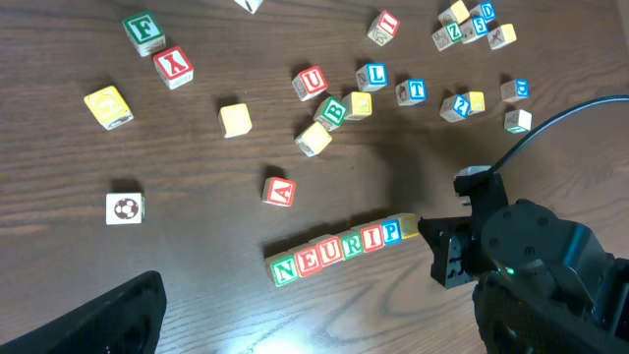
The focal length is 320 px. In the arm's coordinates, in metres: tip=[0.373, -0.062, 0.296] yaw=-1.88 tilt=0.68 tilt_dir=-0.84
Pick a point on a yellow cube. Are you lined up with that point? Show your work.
Yellow cube: at (234, 118)
Going straight down, the gripper lands at: (215, 233)
Gap right in the image ≈ 0.011 m
Gap up in the image ≈ 0.131 m
Image right, in the arm's axes = (cos(yaw), sin(yaw)) = (cos(-1.88), sin(-1.88)) = (-0.304, -0.953)
Image up, in the arm's axes = (-sin(yaw), cos(yaw)) = (0.953, -0.304)
Move = gap right × image right + gap up × image up = 0.011 × (-0.304, -0.953) + 0.131 × (0.953, -0.304) = (0.121, -0.050) m
New position = tip + move = (0.373, -0.062) + (0.121, -0.050) = (0.494, -0.112) m
Distance to move = √(0.121² + (-0.050)²) = 0.131 m
Lined up (within 0.02 m)? 0.131 ≥ 0.02, so no
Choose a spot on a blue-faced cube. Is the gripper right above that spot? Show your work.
Blue-faced cube: at (411, 91)
Going straight down, the gripper lands at: (215, 233)
Gap right in the image ≈ 0.257 m
Gap up in the image ≈ 0.202 m
Image right, in the arm's axes = (cos(yaw), sin(yaw)) = (cos(-1.88), sin(-1.88)) = (-0.304, -0.953)
Image up, in the arm's axes = (-sin(yaw), cos(yaw)) = (0.953, -0.304)
Move = gap right × image right + gap up × image up = 0.257 × (-0.304, -0.953) + 0.202 × (0.953, -0.304) = (0.114, -0.306) m
New position = tip + move = (0.373, -0.062) + (0.114, -0.306) = (0.487, -0.368) m
Distance to move = √(0.114² + (-0.306)²) = 0.327 m
Lined up (within 0.02 m)? 0.327 ≥ 0.02, so no
